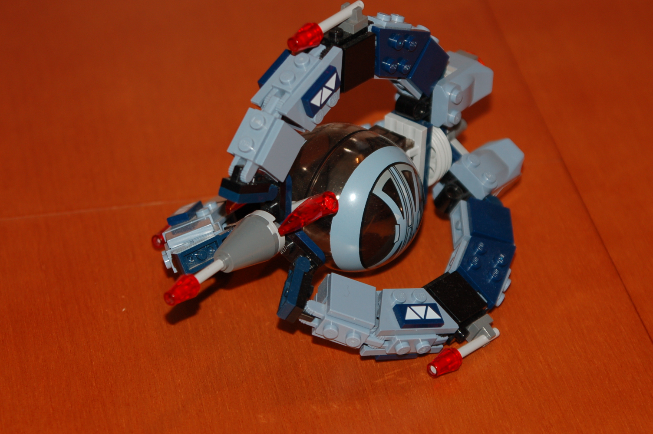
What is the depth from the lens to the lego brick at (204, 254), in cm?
84.5
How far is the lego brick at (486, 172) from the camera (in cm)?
86.9
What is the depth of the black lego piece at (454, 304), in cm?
84.8
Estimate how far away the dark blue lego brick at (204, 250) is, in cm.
84.5
